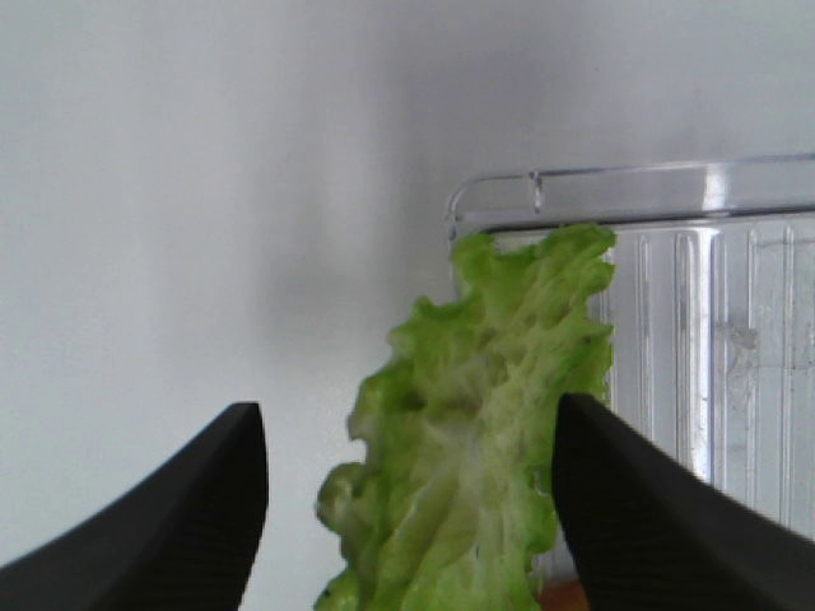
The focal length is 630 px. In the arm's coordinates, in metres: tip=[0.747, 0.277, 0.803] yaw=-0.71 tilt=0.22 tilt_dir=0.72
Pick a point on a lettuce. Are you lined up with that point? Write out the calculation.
Lettuce: at (442, 521)
Going straight down, the gripper lands at: (405, 442)
Gap right in the image ≈ 0.008 m
Gap up in the image ≈ -0.019 m
Image right, in the arm's axes = (cos(yaw), sin(yaw)) = (cos(-0.71), sin(-0.71)) = (0.758, -0.652)
Image up, in the arm's axes = (-sin(yaw), cos(yaw)) = (0.652, 0.758)
Move = gap right * image right + gap up * image up = 0.008 * (0.758, -0.652) + (-0.019) * (0.652, 0.758) = (-0.006, -0.020) m
New position = tip + move = (0.747, 0.277) + (-0.006, -0.020) = (0.741, 0.257) m
Length of the move = sqrt((-0.006)^2 + (-0.020)^2) = 0.021 m
Lined up (within 0.02 m)? 0.021 >= 0.02, so no
